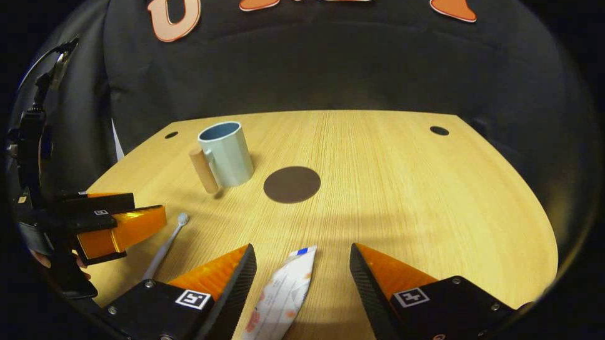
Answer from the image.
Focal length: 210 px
Estimate the distance between the camera and the point at (148, 165). Use centimeters. Leave out the unit. 44
Can you measure the point at (400, 173) to the point at (229, 181)? Use centimeters. Leave out the unit. 30
Looking at this photo, would you say the point at (449, 87) is nearer to the camera than the point at (229, 181)? no
Given the point at (468, 119) and the point at (267, 230), return the one closer to the camera. point at (267, 230)
15 cm: is the point at (400, 173) farther than that from the camera? yes
Compute the depth of the point at (190, 254) in camera coordinates. Use centimeters. Leave out the unit. 22
